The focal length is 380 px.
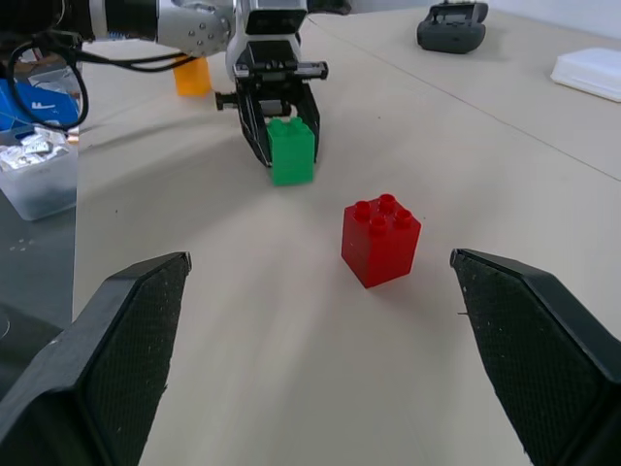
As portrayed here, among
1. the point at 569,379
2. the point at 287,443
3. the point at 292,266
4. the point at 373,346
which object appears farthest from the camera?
the point at 292,266

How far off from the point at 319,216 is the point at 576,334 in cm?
20.9

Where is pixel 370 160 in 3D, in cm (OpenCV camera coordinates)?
(5.5, -5.9, 32.1)

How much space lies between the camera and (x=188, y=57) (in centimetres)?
41.3

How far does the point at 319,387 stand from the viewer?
0.170m

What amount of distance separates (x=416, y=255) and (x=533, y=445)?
169mm

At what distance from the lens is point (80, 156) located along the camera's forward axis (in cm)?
33.1

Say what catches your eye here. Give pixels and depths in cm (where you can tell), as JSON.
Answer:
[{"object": "orange-yellow cube", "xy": [192, 77], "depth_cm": 42.6}, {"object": "clear bin", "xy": [37, 169]}]

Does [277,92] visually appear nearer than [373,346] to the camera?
No

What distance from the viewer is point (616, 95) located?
1.366 ft

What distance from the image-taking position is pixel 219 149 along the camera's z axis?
339mm

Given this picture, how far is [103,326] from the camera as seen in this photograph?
0.062 m

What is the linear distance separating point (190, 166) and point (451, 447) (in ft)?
0.879

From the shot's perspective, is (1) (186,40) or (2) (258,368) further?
(1) (186,40)

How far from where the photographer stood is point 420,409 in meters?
0.160

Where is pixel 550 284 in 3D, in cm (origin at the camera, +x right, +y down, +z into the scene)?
(4.7, 1.0, 7.2)

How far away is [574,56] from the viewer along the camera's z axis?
1.490 feet

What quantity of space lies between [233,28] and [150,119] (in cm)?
12.3
